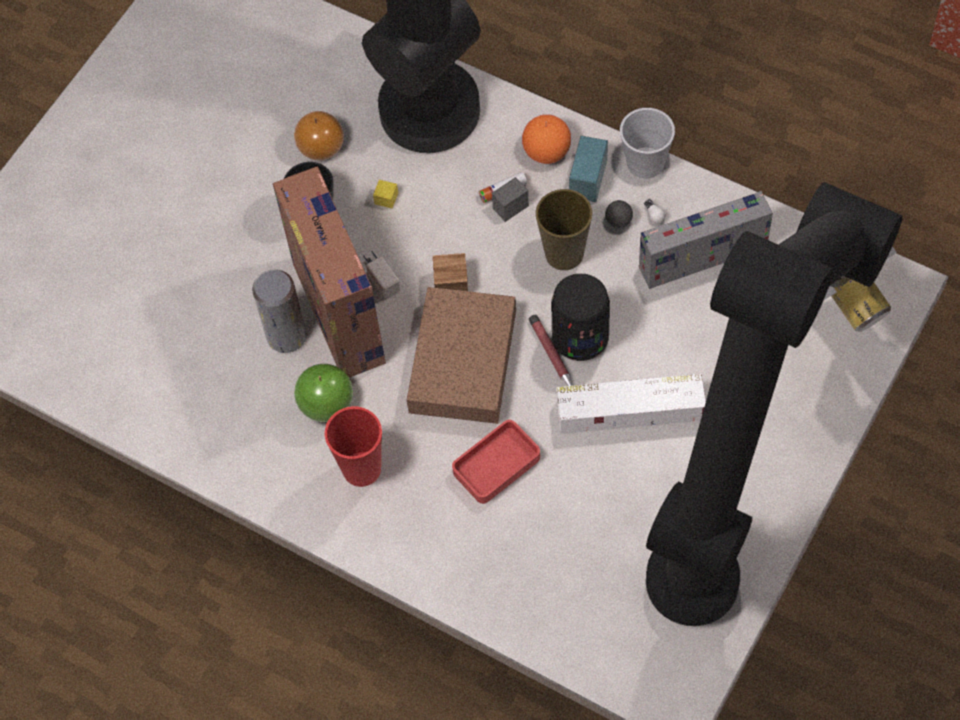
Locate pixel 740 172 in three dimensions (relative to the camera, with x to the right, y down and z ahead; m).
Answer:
(0.489, -0.352, 3.725)

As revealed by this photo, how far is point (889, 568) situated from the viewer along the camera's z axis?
3.350 meters

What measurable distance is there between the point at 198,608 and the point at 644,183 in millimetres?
1191

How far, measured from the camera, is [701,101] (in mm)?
3803

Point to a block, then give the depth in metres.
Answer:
(385,194), 2.648 metres

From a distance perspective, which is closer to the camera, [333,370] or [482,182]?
[333,370]

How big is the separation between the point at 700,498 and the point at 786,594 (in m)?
1.223

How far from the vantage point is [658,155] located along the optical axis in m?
2.611

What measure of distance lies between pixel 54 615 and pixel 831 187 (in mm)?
1755

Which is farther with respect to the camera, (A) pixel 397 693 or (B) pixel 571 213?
(A) pixel 397 693

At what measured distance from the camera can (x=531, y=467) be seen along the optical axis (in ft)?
8.146

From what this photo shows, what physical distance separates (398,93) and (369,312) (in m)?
0.389

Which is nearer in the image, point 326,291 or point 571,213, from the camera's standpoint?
point 326,291

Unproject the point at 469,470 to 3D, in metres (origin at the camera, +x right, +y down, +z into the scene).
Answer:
(-0.013, 0.138, 2.482)

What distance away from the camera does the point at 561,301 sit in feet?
8.088

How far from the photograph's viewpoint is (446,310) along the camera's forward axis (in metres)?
2.547

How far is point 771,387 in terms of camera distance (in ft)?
6.680

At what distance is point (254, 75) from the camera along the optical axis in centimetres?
277.9

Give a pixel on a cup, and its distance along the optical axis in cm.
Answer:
[646, 141], 268.1 cm
